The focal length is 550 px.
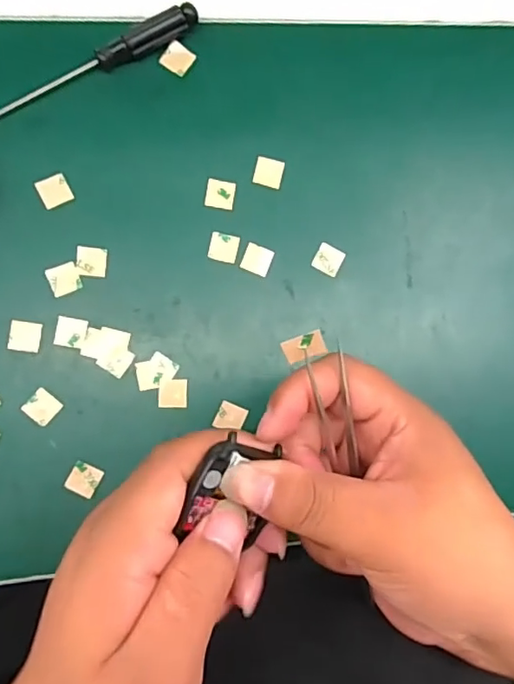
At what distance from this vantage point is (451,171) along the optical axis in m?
0.336

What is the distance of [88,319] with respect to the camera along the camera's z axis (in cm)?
30.7

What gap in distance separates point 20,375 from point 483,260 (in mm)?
273

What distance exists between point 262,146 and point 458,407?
0.189m

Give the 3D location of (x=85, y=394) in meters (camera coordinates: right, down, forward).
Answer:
(-0.091, 0.028, 0.302)

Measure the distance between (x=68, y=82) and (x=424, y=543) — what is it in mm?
292

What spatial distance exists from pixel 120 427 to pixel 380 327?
0.156 m

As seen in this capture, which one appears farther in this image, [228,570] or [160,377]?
[160,377]

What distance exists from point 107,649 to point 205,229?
0.694 feet

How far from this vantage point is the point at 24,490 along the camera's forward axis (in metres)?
0.297

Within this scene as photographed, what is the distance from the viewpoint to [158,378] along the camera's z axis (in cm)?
30.6

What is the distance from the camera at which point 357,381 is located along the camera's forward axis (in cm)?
21.9

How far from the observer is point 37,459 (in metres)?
0.299

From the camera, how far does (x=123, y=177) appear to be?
1.030 feet

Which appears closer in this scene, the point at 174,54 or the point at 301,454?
the point at 301,454

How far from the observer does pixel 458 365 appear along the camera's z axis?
1.041ft

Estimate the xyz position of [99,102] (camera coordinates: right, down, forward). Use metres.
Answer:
(-0.086, -0.132, 0.315)

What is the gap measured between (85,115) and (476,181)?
232mm

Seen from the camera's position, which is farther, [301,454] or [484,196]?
[484,196]

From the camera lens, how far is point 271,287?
31.4 centimetres

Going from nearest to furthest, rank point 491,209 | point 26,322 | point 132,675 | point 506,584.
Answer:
point 132,675 < point 506,584 < point 26,322 < point 491,209

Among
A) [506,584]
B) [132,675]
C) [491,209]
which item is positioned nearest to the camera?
[132,675]

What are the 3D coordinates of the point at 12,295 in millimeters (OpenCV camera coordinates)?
(-128, -24, 304)
